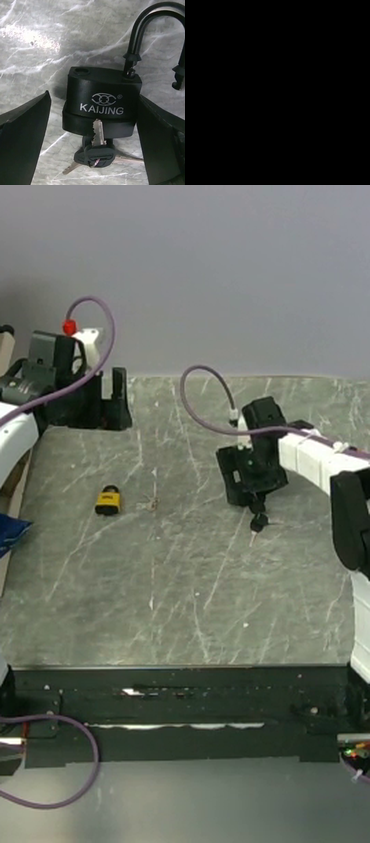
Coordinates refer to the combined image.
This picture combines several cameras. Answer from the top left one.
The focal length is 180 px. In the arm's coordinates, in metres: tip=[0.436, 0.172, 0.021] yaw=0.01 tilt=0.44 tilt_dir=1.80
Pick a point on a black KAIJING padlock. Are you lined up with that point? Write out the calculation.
Black KAIJING padlock: at (101, 98)
Spot straight below the gripper: (91, 96)
Error right in the image ≈ 0.010 m
Error up in the image ≈ 0.015 m
Image right, in the arm's axes = (cos(yaw), sin(yaw)) = (cos(0.01), sin(0.01)) = (1.000, 0.010)
Image up, in the arm's axes = (-sin(yaw), cos(yaw)) = (-0.010, 1.000)
Move = error right × image right + error up × image up = 0.010 × (1.000, 0.010) + 0.015 × (-0.010, 1.000) = (0.010, 0.015) m
New position = tip + move = (0.436, 0.172) + (0.010, 0.015) = (0.446, 0.187) m
Distance to move = √(0.010² + 0.015²) = 0.018 m
Lined up (within 0.02 m)? 0.018 < 0.02, so yes
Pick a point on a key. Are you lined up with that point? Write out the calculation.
Key: at (98, 132)
Spot straight below the gripper: (91, 96)
Error right in the image ≈ 0.009 m
Error up in the image ≈ -0.011 m
Image right, in the arm's axes = (cos(yaw), sin(yaw)) = (cos(0.01), sin(0.01)) = (1.000, 0.010)
Image up, in the arm's axes = (-sin(yaw), cos(yaw)) = (-0.010, 1.000)
Move = error right × image right + error up × image up = 0.009 × (1.000, 0.010) + (-0.011) × (-0.010, 1.000) = (0.009, -0.011) m
New position = tip + move = (0.436, 0.172) + (0.009, -0.011) = (0.445, 0.161) m
Distance to move = √(0.009² + (-0.011)²) = 0.014 m
Lined up (within 0.02 m)? 0.014 < 0.02, so yes
